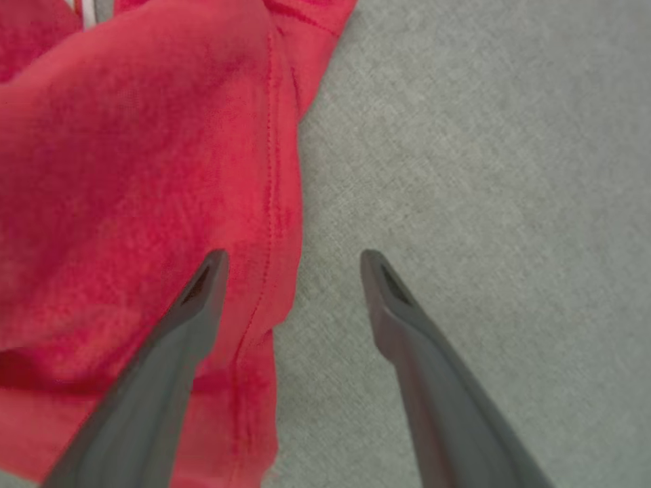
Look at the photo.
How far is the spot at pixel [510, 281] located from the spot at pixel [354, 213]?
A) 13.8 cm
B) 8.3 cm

B) 8.3 cm

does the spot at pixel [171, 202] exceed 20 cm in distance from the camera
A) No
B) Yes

A) No

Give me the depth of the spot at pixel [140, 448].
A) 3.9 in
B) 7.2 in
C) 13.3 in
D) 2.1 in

D) 2.1 in

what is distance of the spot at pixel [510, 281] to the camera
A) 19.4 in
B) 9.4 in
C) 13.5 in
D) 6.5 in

D) 6.5 in

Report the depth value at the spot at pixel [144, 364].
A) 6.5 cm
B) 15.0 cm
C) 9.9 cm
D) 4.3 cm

A) 6.5 cm

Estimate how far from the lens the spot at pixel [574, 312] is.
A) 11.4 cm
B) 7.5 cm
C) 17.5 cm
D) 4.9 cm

C) 17.5 cm

